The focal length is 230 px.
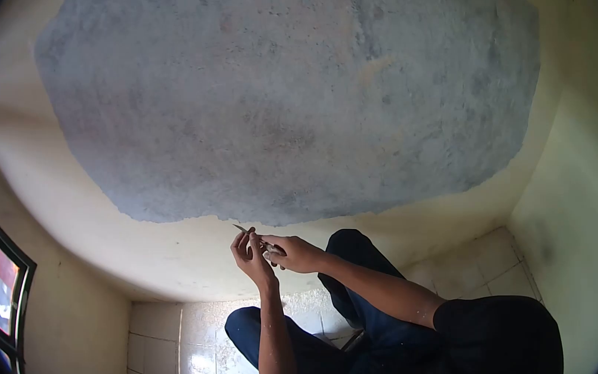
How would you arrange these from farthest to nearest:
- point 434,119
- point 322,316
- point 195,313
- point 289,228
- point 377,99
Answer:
point 195,313 > point 322,316 > point 289,228 > point 434,119 > point 377,99

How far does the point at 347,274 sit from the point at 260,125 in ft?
1.143

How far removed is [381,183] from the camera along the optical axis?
2.004ft

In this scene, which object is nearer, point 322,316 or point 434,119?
point 434,119

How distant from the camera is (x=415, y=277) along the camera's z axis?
39.91 inches

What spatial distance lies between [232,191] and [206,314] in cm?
101.4

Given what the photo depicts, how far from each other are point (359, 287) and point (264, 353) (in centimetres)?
25.1

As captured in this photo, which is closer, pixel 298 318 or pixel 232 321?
pixel 232 321

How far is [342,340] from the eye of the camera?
0.890m

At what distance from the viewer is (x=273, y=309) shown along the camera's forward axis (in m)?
0.456

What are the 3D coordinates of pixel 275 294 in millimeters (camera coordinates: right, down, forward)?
(-56, 248, 487)

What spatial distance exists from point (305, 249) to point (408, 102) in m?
0.389

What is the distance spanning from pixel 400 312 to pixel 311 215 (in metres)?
0.382

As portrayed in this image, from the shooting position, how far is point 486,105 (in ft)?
1.448

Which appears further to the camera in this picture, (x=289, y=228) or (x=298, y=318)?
(x=298, y=318)

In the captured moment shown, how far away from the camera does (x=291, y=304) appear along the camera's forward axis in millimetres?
1104

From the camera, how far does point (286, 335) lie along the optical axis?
42.8cm

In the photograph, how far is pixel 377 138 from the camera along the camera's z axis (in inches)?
19.89

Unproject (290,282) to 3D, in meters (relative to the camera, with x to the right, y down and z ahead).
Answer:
(-0.043, 0.492, 1.105)

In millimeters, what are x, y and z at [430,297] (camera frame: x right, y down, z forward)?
(251, 215, 348)

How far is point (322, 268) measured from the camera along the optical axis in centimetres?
43.5

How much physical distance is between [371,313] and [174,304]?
1374mm

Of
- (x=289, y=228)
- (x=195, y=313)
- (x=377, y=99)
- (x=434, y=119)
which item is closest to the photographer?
(x=377, y=99)
